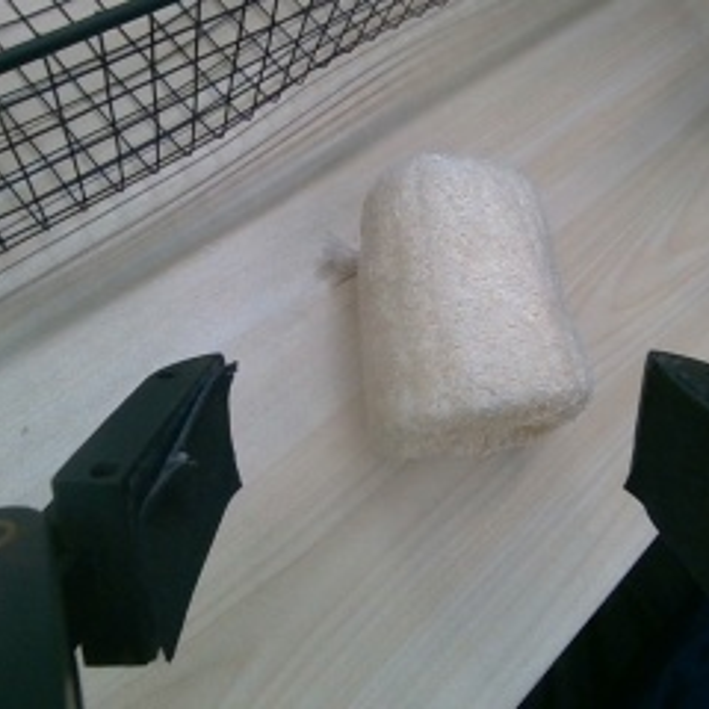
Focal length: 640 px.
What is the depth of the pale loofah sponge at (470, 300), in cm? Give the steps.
Actual size ≈ 5.5 cm
Edges: (363, 324), (556, 281)
Size in the image = √((556 - 363)² + (324 - 281)²) = 198 px
Distance from the camera = focal length · actual size / size in the image = 640 · 5.5 / 198 = 17.8 cm
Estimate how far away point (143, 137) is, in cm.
22.0
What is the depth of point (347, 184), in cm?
23.8
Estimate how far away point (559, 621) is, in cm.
21.2
